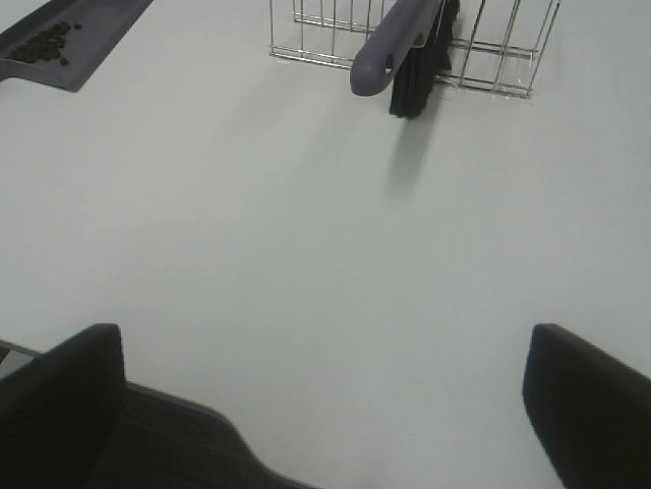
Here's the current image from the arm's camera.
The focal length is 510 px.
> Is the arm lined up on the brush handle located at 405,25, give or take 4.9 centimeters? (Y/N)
N
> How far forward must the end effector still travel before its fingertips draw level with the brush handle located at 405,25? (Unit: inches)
13.0
